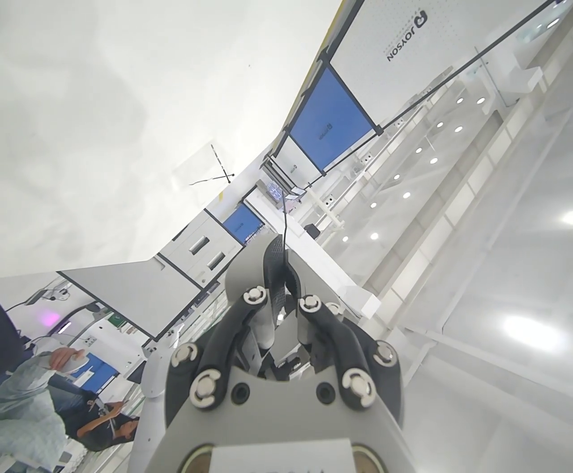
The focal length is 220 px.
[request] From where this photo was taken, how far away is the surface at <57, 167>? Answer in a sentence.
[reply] In this image, the depth of the surface at <57, 167> is roughly 0.16 m.
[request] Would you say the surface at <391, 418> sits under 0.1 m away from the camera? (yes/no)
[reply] yes
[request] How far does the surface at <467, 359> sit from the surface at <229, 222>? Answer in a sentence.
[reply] Measured point to point, the surface at <229, 222> and the surface at <467, 359> are 4.02 m apart.
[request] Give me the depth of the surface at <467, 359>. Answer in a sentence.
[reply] Measured from the camera, the surface at <467, 359> is 2.53 m away.
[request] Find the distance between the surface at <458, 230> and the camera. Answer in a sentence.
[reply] The camera is separated from the surface at <458, 230> by 3.43 m.
